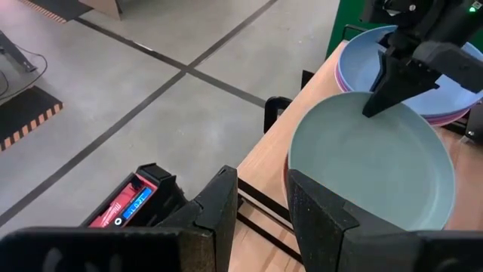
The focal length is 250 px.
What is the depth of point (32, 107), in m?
1.892
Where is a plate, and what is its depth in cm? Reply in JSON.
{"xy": [376, 158], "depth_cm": 31.4}
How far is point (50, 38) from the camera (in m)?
2.492
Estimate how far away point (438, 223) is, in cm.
25.6
